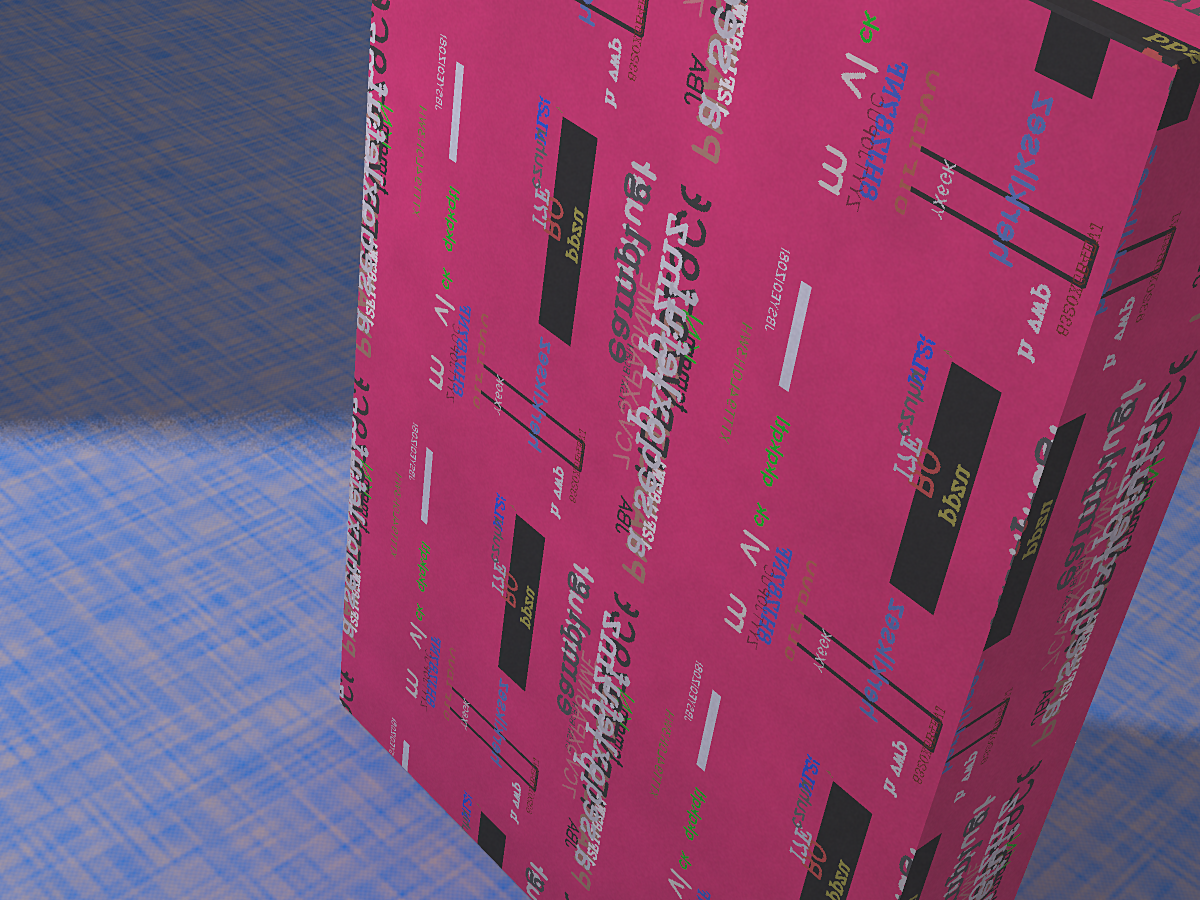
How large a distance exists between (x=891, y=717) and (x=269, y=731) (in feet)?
0.757

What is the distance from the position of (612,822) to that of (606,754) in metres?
0.020

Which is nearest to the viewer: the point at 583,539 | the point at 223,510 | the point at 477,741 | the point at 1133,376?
the point at 1133,376

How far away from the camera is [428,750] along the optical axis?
0.494 metres

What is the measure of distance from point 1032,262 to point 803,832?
14.7 cm

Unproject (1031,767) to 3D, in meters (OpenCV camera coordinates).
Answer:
(0.090, 0.066, 0.372)

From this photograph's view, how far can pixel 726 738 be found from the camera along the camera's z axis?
0.387m

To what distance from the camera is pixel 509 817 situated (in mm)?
472

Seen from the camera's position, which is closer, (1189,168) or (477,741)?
(1189,168)

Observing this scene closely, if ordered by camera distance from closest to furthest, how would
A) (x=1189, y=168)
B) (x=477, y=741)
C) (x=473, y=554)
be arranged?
(x=1189, y=168), (x=473, y=554), (x=477, y=741)

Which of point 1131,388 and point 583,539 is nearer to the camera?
point 1131,388

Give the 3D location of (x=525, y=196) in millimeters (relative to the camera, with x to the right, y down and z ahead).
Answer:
(-16, -54, 379)

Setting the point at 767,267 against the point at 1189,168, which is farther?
the point at 767,267

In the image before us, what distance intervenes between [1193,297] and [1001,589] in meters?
0.059

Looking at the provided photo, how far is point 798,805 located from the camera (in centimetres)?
37.5

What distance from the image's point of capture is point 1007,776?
0.365 m

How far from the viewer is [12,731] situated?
50.4 centimetres

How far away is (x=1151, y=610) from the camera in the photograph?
0.609m

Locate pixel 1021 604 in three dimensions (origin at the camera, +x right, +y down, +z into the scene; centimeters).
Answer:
(7.6, 2.8, 32.1)

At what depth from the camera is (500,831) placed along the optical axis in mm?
478

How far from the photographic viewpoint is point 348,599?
1.645ft

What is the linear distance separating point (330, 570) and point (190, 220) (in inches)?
9.01

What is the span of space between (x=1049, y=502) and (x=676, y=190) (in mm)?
93
